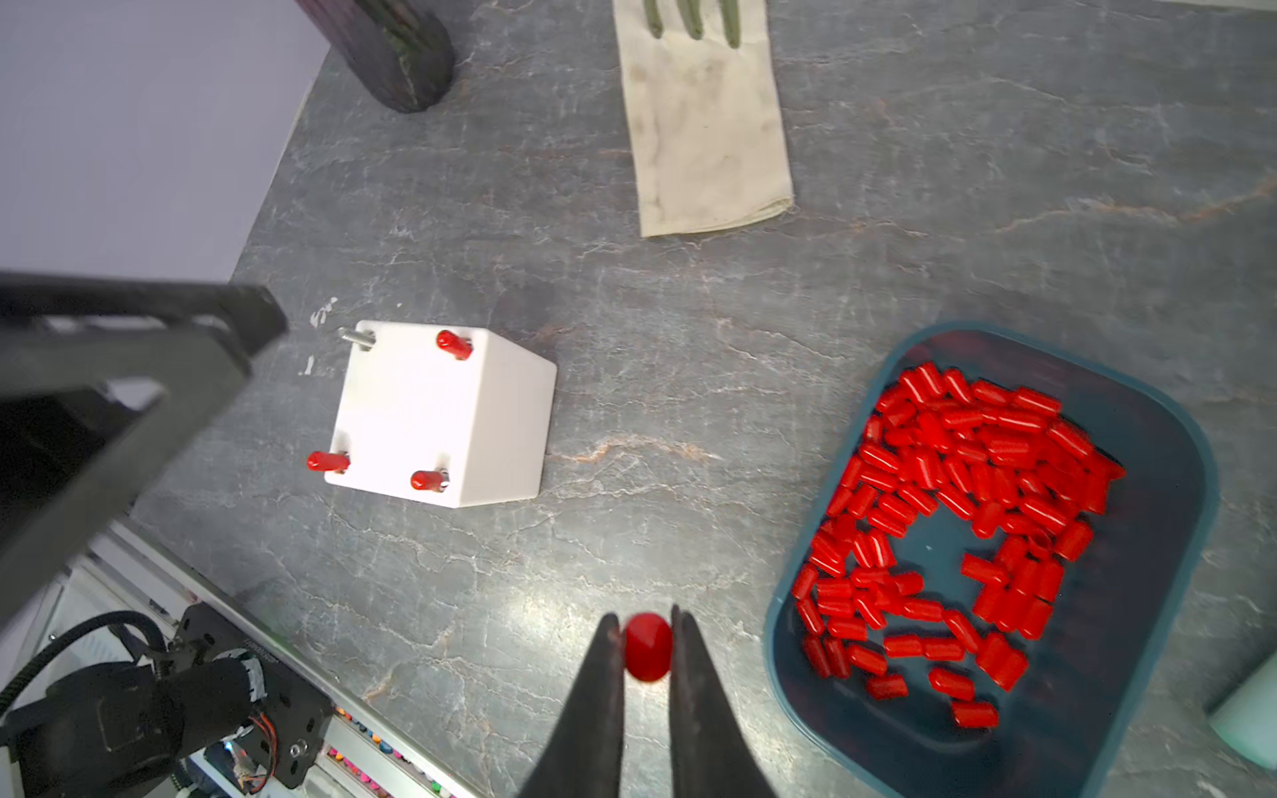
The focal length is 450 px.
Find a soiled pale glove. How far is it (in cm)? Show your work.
Position in the image: (702, 106)
Endpoints: (627, 119), (778, 101)
Span in the image = sqrt((778 - 627)**2 + (119 - 101)**2) = 152 px
True span ~ 12.7 cm
Depth = focal length * true span / span in the image = 450 * 12.7 / 152 = 37.6 cm
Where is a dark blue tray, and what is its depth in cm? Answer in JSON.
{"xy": [898, 743], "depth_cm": 28.4}
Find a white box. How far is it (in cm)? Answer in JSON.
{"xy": [432, 411], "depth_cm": 29.2}
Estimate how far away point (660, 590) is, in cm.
34.5
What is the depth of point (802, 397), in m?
0.342
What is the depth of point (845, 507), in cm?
31.1
